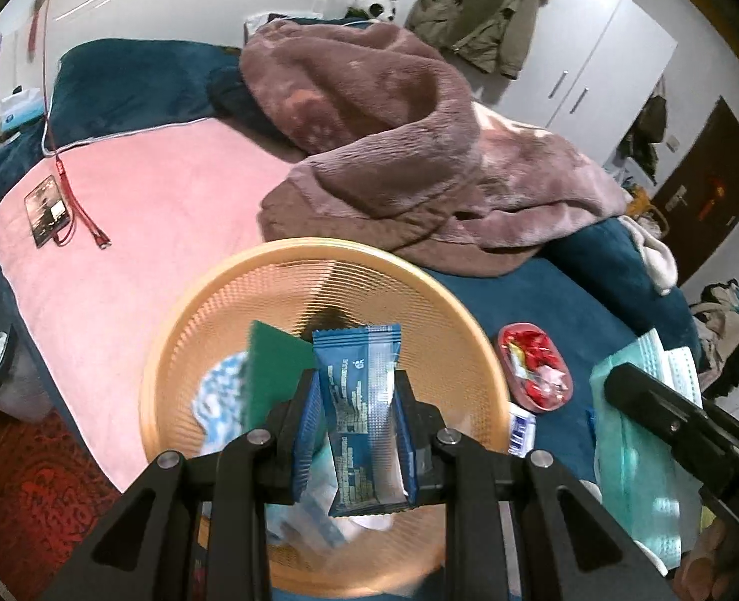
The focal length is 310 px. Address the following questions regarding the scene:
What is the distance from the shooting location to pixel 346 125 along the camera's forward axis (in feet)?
1.51

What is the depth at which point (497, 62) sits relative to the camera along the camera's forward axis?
1086 millimetres

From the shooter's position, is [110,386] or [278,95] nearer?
[110,386]

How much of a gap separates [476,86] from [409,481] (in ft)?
6.05

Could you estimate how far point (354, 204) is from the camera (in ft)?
1.37

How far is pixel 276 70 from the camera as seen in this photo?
459 mm

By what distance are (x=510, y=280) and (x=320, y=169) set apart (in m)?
0.39

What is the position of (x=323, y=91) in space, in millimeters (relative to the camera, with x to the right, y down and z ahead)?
(-79, -368, 448)

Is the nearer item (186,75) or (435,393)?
(435,393)

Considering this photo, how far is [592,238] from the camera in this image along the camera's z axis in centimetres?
59.1

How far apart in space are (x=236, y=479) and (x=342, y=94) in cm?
53.5

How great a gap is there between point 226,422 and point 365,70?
1.717 ft

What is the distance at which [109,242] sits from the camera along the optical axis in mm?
287

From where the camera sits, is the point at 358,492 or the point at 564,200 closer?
the point at 358,492

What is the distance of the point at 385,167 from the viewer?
1.168ft

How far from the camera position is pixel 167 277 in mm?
305

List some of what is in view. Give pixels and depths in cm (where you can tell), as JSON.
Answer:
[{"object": "orange mesh basket", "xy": [360, 268]}, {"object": "green sponge", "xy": [274, 368], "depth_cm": 20.6}, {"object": "brown blanket", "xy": [409, 143], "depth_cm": 32.8}, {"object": "blue-and-white cloth", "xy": [217, 400], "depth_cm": 18.4}, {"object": "blue snack packet", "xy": [362, 418], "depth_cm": 11.1}]

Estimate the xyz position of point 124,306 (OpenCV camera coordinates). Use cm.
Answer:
(-27.4, 0.7, 26.5)
